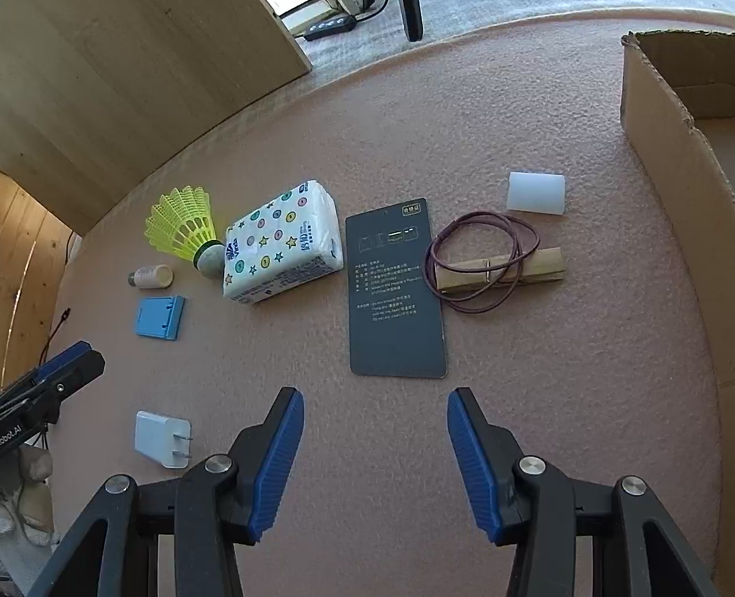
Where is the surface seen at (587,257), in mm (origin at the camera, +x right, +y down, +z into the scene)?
(102, -19, 143)

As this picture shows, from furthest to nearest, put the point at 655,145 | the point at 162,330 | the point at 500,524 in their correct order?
the point at 162,330
the point at 655,145
the point at 500,524

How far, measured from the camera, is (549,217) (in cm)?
15.7

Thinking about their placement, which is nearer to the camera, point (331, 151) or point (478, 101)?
point (478, 101)

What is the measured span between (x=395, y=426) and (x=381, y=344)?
1.61 inches

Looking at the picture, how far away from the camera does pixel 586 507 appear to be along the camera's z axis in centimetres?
6.0

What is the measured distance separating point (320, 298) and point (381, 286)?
0.038 m

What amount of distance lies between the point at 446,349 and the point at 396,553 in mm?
103

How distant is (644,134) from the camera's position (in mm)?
120

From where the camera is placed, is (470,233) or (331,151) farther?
(331,151)

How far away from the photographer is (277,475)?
0.083 meters

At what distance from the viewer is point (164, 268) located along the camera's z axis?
0.913ft

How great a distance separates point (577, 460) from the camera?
0.388 feet

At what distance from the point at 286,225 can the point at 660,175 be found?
0.653 ft

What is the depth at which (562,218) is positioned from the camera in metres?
0.154

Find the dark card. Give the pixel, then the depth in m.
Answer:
(393, 288), 0.183 m

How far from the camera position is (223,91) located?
1.047ft

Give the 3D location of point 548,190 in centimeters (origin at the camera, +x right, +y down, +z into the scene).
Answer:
(8.6, -5.2, 15.0)
